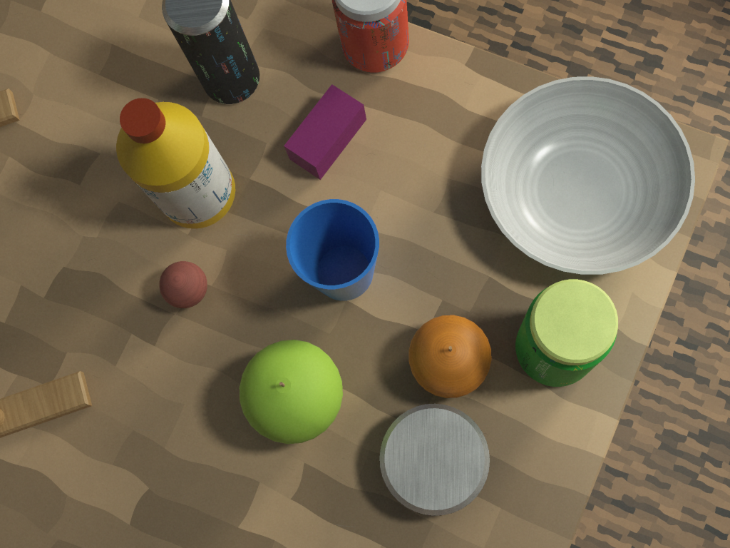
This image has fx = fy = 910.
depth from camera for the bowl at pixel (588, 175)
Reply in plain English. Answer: Looks like 30.7 inches.
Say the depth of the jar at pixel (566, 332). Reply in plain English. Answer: About 25.1 inches.
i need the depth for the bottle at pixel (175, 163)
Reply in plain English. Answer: Looks like 27.0 inches.
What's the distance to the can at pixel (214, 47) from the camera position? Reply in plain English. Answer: 28.6 inches, roughly.
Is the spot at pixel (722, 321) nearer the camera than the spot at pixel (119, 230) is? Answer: no
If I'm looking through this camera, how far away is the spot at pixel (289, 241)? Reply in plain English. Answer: 27.5 inches from the camera.
